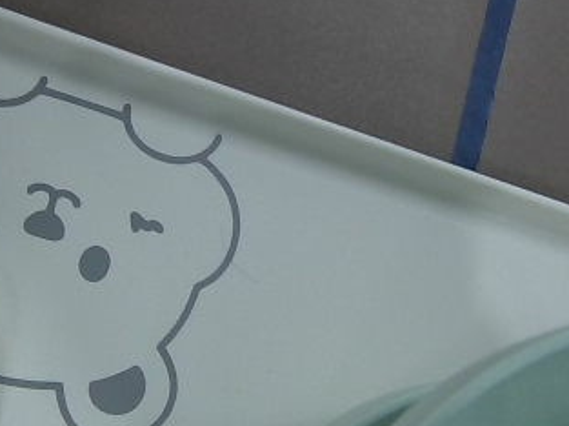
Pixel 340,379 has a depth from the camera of 0.265 meters.
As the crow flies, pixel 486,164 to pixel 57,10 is 0.147 meters.
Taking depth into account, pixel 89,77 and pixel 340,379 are 0.120 meters apart.
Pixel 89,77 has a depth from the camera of 0.246 meters.
